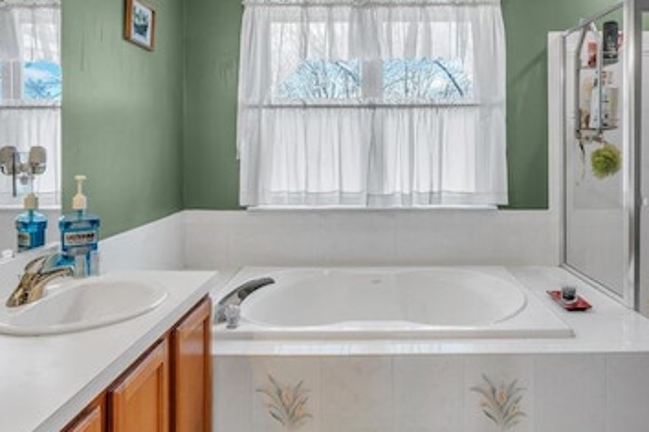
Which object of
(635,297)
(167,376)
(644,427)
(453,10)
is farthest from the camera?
(453,10)

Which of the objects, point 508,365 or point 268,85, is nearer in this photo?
point 508,365

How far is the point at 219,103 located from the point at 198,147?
0.91 ft

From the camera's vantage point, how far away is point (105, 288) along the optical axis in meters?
1.74

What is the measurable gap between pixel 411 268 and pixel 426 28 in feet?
4.37

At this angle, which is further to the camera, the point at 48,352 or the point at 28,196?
the point at 28,196

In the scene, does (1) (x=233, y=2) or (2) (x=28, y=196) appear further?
(1) (x=233, y=2)

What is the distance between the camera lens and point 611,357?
1.89 metres

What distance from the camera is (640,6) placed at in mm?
2139

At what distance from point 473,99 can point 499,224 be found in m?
0.72

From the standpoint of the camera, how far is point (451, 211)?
2950 mm

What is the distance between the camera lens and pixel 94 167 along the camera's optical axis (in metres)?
2.10

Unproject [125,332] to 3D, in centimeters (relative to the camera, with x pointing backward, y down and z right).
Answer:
(-134, 27, -46)

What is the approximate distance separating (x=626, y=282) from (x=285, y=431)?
1602 millimetres

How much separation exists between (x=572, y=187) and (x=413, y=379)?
1.50 m

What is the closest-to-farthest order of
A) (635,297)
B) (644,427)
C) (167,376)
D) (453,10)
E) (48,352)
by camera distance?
(48,352), (167,376), (644,427), (635,297), (453,10)

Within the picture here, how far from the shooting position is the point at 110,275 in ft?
6.00

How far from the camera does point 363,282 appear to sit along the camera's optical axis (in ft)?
9.42

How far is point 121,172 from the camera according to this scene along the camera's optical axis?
234 centimetres

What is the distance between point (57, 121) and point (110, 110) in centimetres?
41

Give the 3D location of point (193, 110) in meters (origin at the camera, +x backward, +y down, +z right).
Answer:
(-3.06, -0.62, -0.74)

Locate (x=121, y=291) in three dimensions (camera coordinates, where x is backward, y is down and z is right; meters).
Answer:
(-1.74, 0.22, -0.62)

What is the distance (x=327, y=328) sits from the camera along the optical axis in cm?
210
